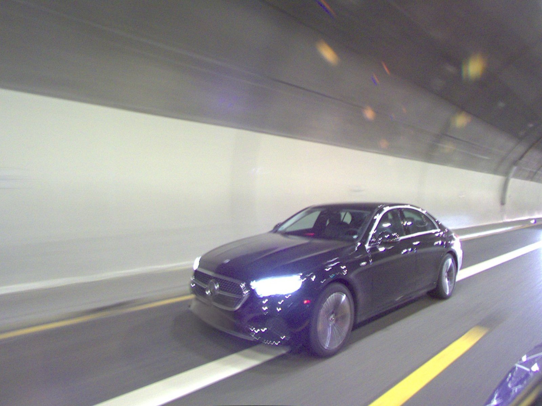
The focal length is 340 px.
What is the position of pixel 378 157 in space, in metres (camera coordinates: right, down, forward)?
(3.83, -1.57, 12.19)

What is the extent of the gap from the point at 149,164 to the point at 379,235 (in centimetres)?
465

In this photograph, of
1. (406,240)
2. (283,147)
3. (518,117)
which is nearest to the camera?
(406,240)

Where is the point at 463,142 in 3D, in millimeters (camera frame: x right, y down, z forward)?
(9010, -2721, 16197)

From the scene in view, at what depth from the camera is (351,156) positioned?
1110 cm

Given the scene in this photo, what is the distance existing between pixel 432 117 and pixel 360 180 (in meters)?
4.16

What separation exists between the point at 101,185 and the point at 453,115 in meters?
13.3

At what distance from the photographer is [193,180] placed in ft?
24.0

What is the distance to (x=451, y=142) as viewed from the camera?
15.5 m

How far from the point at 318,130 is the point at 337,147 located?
112cm

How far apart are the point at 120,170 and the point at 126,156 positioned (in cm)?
29

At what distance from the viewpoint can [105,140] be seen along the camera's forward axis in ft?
19.6

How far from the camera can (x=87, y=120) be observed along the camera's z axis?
5.71 m

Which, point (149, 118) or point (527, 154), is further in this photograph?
point (527, 154)

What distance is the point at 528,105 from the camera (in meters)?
17.1

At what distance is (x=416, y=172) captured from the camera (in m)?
14.4

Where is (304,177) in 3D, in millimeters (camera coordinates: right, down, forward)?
(934, -699, 9751)

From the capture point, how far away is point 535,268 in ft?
25.6

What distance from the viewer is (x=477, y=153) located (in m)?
18.0

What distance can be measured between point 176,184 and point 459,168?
15.5m

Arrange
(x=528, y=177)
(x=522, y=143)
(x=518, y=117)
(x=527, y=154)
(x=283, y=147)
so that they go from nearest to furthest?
1. (x=283, y=147)
2. (x=518, y=117)
3. (x=522, y=143)
4. (x=527, y=154)
5. (x=528, y=177)

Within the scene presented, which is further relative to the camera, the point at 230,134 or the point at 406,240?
the point at 230,134
